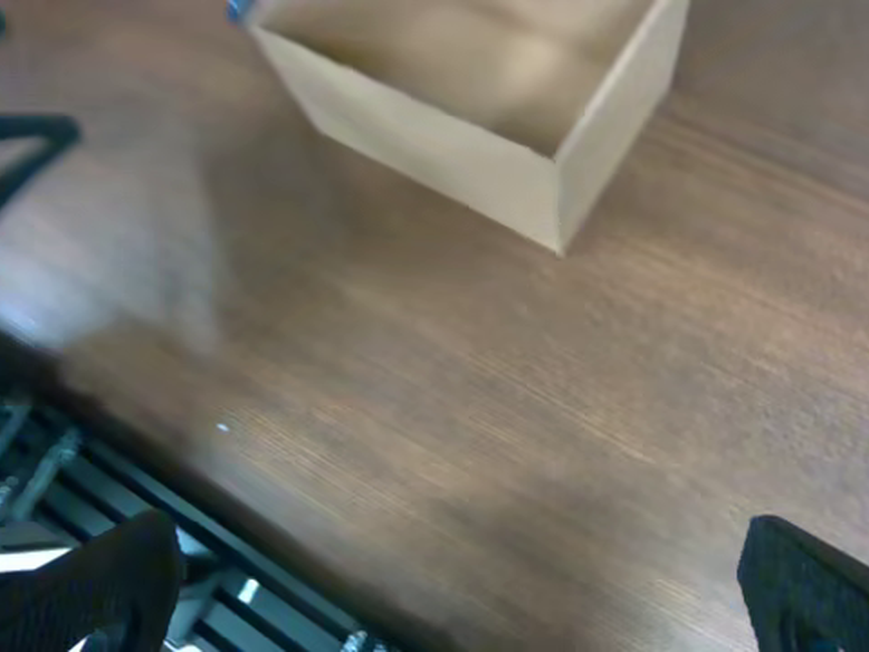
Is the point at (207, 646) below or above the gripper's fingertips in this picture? below
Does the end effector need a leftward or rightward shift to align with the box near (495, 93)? right
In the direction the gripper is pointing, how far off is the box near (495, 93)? approximately 35.1cm
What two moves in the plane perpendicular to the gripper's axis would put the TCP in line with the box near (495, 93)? right: 1.9cm / up: 4.9cm
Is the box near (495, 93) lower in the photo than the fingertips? no
